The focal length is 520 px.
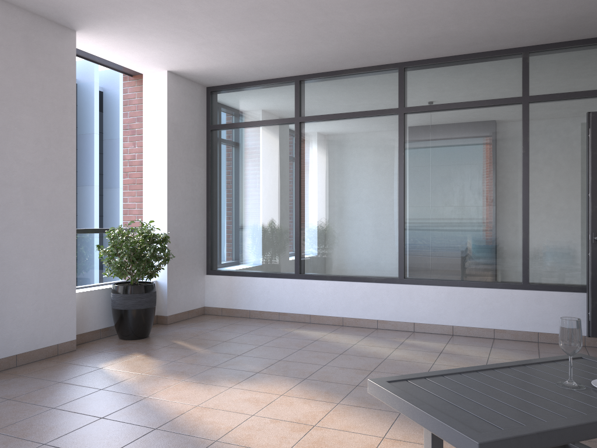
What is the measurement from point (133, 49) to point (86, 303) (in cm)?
255

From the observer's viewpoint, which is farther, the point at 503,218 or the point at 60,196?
the point at 503,218

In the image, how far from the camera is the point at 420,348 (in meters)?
4.78

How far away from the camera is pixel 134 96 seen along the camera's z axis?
20.0ft

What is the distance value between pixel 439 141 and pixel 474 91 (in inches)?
23.8

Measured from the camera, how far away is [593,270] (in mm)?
4585

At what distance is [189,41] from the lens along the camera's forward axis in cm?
497

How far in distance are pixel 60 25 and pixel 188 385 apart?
10.8 feet

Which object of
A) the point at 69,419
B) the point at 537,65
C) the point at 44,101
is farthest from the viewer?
the point at 537,65

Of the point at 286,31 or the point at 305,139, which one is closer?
the point at 286,31

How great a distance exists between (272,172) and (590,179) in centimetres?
336

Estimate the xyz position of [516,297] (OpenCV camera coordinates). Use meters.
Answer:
(2.15, 0.72, 5.10)

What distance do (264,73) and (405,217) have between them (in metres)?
2.32

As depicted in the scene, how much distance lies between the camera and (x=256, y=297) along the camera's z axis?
20.6 feet

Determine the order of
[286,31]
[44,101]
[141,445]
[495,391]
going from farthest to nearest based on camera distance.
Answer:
[286,31] → [44,101] → [141,445] → [495,391]

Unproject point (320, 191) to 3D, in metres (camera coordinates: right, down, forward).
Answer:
(0.25, -0.38, 6.01)

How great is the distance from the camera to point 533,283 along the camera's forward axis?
16.7 feet

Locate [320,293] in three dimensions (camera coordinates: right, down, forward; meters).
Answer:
(0.25, 0.79, 5.94)

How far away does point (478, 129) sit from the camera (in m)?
5.30

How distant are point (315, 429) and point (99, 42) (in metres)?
4.11

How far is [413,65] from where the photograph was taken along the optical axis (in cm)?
555

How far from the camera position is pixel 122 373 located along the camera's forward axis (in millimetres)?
3976

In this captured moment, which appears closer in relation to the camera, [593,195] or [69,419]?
[69,419]
